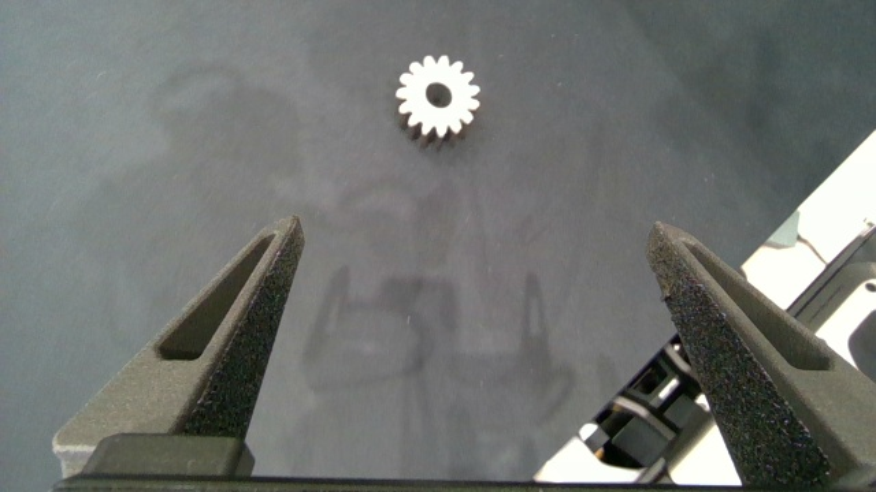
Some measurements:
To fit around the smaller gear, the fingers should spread 4.1 cm.
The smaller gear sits 24.0 cm from the camera.
